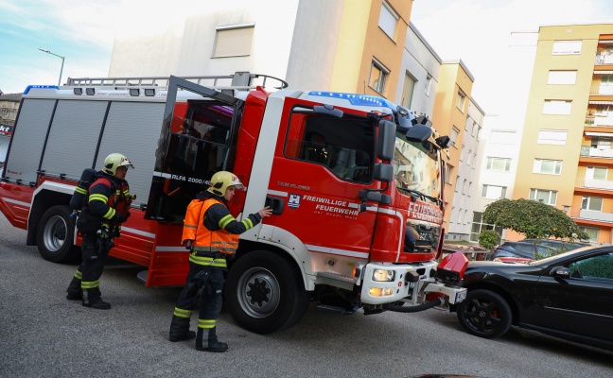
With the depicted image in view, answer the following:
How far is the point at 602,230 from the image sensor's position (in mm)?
38750

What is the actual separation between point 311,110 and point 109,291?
375 cm

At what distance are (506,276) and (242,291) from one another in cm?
396

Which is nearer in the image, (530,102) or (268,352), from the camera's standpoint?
(268,352)

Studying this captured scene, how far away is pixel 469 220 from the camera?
38875 millimetres

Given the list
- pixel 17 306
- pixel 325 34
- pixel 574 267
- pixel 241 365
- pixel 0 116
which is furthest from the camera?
pixel 0 116

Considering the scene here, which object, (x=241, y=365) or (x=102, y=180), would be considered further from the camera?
(x=102, y=180)

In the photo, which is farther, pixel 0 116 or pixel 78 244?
pixel 0 116

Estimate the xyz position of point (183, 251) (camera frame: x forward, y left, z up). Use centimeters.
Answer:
(571, 150, -76)

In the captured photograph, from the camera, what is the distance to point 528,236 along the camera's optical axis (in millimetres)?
28531

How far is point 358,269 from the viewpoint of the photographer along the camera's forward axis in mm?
4730

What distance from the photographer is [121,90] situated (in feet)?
23.8

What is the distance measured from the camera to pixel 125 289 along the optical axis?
6.66 m

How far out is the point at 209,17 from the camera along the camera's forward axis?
1528 cm

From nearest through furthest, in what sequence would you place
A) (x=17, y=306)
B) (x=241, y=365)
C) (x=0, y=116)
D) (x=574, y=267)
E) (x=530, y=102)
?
1. (x=241, y=365)
2. (x=17, y=306)
3. (x=574, y=267)
4. (x=530, y=102)
5. (x=0, y=116)

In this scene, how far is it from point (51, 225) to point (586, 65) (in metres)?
42.5

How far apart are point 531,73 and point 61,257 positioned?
4195 cm

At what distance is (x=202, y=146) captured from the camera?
225 inches

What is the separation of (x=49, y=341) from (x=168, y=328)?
1216mm

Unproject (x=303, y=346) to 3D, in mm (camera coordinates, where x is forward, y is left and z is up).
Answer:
(5176, 36, -1731)

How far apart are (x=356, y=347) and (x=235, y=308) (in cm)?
147

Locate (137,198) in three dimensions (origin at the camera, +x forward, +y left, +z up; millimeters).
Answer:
(6430, 2305, -136)

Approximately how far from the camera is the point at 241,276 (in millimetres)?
5312
